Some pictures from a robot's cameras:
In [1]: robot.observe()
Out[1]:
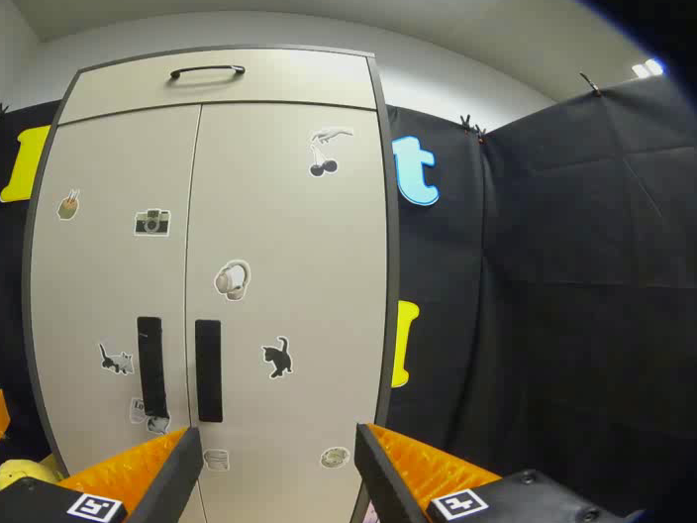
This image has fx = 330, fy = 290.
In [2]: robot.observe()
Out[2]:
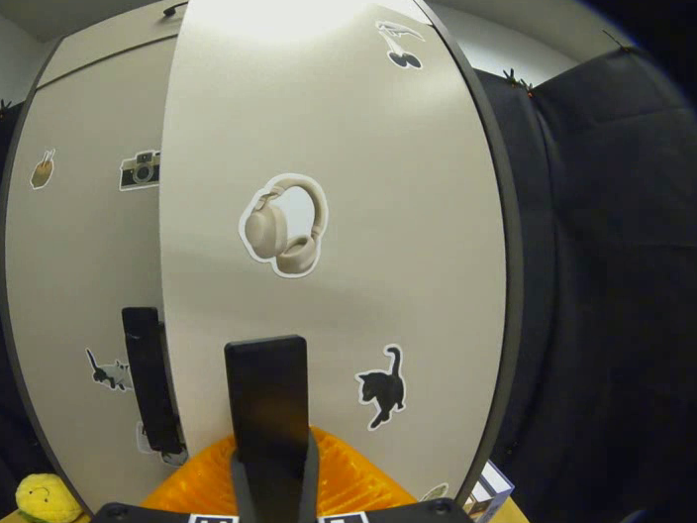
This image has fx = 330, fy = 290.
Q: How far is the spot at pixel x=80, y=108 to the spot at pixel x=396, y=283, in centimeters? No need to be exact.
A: 30 cm
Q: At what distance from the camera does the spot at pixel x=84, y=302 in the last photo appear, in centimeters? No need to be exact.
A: 17 cm
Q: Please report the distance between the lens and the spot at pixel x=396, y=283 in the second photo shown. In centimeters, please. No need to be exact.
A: 16 cm
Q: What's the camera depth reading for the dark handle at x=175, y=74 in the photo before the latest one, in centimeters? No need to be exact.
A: 36 cm
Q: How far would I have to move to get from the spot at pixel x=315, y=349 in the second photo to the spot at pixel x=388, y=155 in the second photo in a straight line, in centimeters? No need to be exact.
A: 12 cm
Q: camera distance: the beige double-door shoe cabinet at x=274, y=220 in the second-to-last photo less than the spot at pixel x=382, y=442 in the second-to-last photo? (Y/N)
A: N
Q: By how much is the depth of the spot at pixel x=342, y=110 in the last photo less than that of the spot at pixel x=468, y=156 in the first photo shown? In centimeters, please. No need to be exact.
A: 89 cm
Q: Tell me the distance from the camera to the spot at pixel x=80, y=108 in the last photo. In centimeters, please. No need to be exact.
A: 17 cm
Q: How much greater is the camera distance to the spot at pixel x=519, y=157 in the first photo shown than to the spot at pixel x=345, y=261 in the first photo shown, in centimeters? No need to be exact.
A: 42 cm
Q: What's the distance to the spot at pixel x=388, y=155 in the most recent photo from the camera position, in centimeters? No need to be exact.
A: 16 cm
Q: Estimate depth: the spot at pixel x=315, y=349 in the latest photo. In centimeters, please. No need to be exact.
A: 14 cm
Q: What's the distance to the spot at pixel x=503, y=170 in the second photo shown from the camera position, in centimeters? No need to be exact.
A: 19 cm
